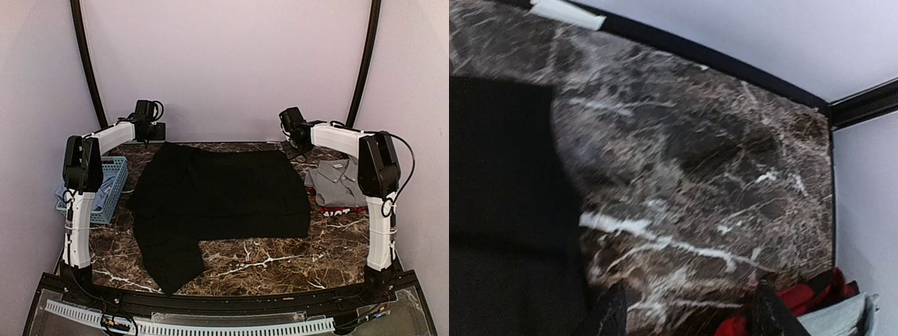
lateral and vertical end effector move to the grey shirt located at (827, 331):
right 10.6 centimetres, down 12.1 centimetres
